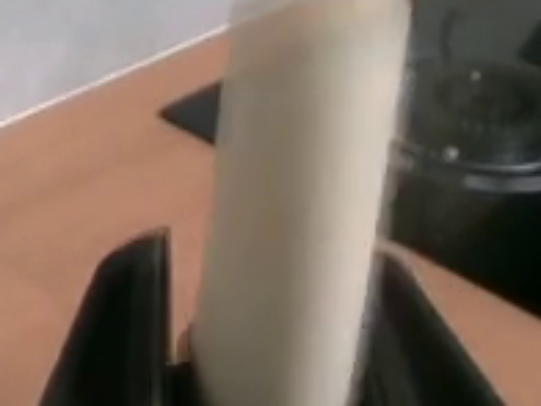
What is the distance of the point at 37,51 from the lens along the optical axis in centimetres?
71.8

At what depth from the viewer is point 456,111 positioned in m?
0.719

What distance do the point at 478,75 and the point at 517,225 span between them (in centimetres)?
18.7

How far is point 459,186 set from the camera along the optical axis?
2.186 ft

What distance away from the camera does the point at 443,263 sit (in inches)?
23.11

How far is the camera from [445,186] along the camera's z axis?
66.5 cm

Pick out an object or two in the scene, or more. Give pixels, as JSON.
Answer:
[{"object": "cream handle", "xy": [302, 214]}]

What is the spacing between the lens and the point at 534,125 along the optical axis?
713 millimetres

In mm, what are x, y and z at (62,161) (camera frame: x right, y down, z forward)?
(-155, -30, 657)

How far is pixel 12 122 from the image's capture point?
694 mm

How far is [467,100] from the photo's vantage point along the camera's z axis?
735mm

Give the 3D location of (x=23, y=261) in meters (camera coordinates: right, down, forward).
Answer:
(-0.158, 0.036, 0.556)
